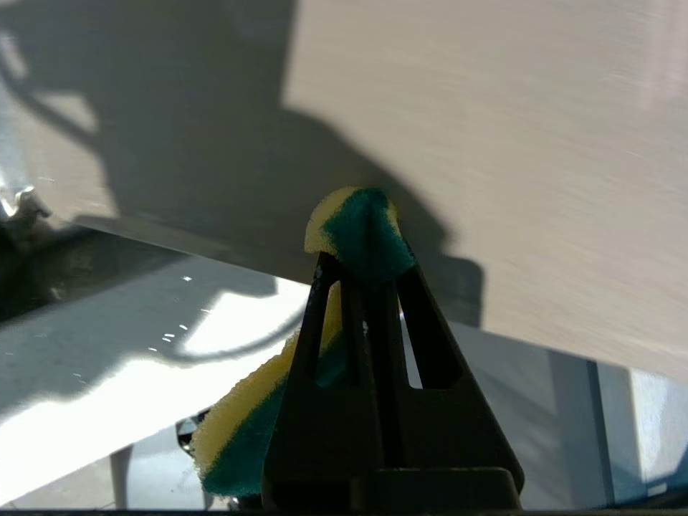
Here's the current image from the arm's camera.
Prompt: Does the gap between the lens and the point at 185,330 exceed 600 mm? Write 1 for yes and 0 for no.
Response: 0

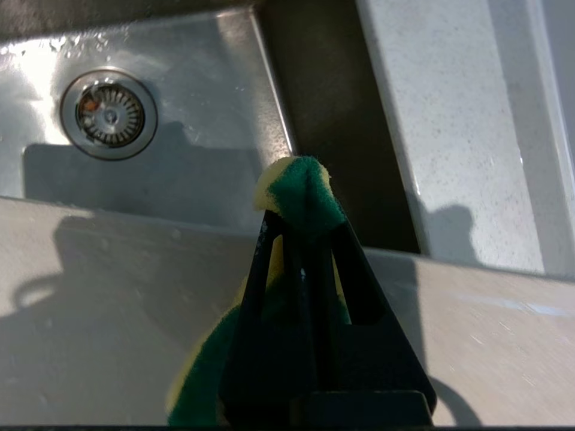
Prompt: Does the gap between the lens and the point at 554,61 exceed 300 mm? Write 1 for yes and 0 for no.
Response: 1

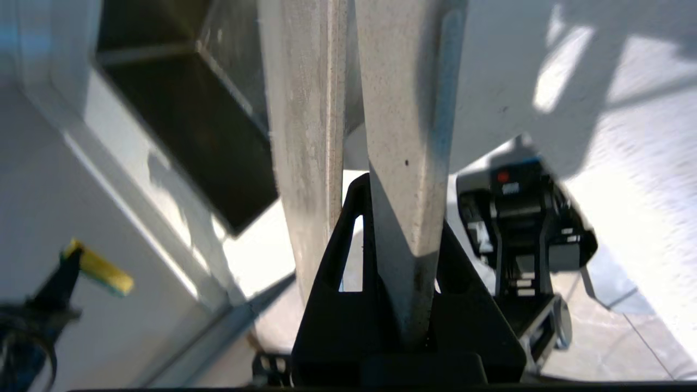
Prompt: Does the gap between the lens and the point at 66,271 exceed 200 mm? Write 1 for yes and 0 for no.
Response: 1

